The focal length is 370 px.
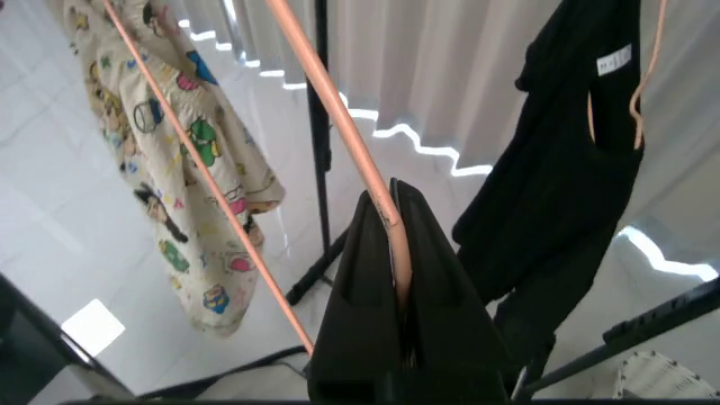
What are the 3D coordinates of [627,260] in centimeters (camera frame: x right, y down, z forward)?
(89.4, 19.8, 118.7)

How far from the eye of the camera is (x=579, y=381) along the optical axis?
104.2cm

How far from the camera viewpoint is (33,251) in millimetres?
1275

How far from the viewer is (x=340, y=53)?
132.4 centimetres

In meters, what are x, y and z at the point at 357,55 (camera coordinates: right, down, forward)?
(-0.001, -0.510, 1.274)

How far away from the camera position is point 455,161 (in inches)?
53.27

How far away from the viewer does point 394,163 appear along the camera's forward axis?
1.426 m

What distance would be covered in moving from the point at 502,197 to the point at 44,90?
6.920 feet

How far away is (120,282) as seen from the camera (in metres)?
1.206

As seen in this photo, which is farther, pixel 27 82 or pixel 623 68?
pixel 27 82

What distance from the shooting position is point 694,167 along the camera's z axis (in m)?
0.870

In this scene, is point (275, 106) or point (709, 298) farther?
point (275, 106)

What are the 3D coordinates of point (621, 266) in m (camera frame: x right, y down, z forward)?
(0.894, 0.221, 1.212)

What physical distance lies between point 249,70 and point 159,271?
1.041 m

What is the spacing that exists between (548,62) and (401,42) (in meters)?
0.718

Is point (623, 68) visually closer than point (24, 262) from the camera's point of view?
Yes

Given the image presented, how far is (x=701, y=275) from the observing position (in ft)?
3.459

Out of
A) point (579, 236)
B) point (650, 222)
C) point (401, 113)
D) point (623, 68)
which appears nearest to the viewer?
point (623, 68)

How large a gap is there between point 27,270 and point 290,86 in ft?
4.051

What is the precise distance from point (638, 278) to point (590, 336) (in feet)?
0.904

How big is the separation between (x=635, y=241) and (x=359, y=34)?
1.110m

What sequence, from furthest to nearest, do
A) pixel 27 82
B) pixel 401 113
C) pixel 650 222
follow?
pixel 27 82 → pixel 401 113 → pixel 650 222

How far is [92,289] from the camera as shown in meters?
1.197
